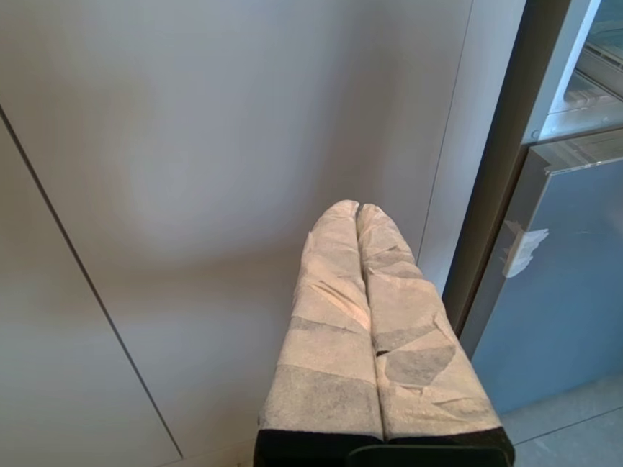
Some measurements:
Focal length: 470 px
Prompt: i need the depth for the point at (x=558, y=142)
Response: about 24.0 in

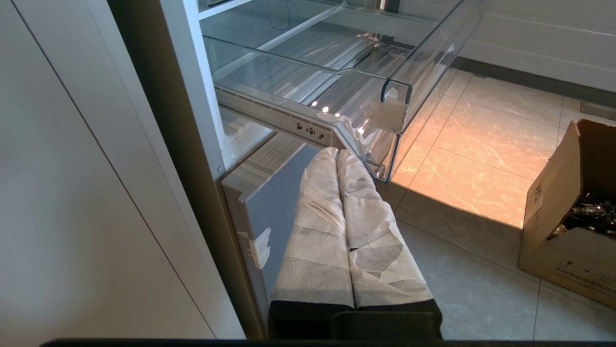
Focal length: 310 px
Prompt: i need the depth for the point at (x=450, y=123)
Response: about 74.3 in

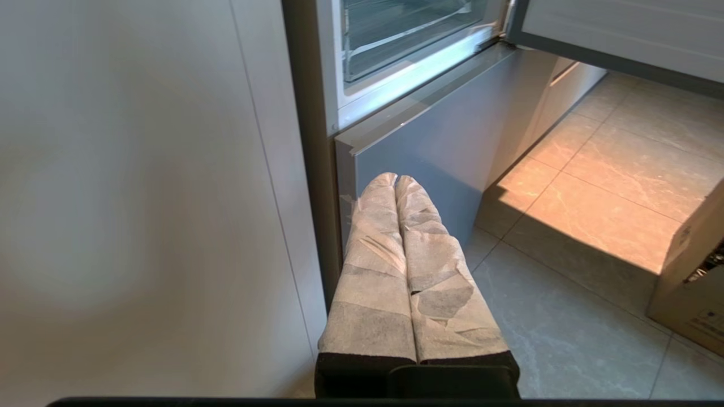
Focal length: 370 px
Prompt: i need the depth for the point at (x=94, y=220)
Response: about 15.1 in

